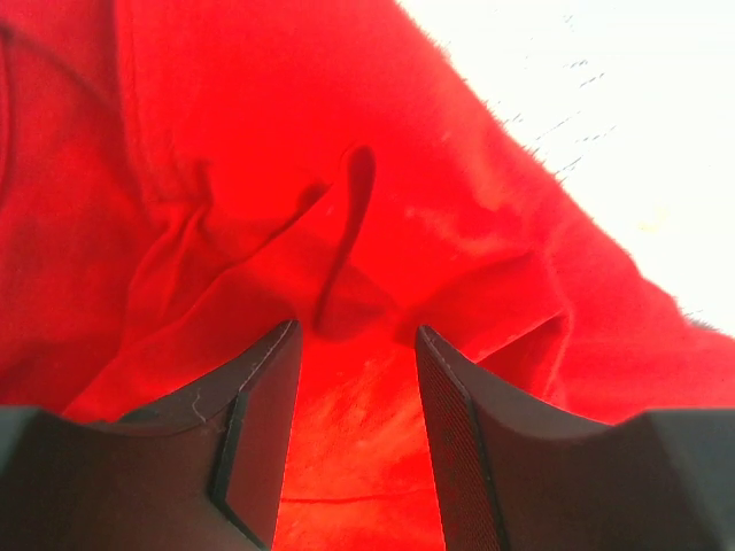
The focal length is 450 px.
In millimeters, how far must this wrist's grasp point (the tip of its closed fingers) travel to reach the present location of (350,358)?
20

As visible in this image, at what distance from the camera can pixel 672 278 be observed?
23.3 cm

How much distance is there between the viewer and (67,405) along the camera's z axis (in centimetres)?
14.0

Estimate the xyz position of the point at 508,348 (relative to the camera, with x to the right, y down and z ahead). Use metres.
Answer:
(0.057, 0.026, 0.171)

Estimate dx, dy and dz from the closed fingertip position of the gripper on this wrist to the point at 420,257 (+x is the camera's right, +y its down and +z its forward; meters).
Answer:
(0.022, -0.025, 0.000)

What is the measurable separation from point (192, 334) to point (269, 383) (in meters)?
0.053

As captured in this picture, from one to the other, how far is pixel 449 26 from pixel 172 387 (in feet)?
0.459

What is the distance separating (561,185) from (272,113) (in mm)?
114

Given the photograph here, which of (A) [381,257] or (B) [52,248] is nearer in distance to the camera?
(B) [52,248]

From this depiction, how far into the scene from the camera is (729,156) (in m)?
0.202

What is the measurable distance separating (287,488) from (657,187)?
0.207 metres

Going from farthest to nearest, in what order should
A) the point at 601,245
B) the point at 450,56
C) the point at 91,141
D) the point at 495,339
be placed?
the point at 601,245
the point at 495,339
the point at 450,56
the point at 91,141

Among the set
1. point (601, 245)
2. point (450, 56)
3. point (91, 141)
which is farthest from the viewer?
point (601, 245)

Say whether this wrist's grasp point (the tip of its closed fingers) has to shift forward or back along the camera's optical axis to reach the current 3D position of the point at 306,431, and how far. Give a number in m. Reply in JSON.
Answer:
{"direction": "forward", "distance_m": 0.029}

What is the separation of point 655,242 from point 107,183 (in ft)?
0.751

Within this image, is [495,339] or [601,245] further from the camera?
[601,245]

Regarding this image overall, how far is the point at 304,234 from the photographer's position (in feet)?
0.450

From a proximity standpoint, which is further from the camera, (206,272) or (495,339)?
(495,339)

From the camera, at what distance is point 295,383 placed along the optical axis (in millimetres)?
140

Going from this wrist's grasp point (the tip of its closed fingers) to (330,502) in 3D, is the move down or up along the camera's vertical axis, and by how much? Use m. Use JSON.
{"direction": "down", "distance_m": 0.084}

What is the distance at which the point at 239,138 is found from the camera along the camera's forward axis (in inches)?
4.73

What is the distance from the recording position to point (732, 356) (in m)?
0.262

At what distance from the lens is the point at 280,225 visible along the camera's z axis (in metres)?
0.135

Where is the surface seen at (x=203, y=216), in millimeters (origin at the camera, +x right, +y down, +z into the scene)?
(-43, -18, 126)

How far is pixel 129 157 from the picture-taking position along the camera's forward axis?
11.3cm

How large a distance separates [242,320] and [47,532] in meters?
0.111

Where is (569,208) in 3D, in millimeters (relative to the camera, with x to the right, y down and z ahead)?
(83, -28, 176)
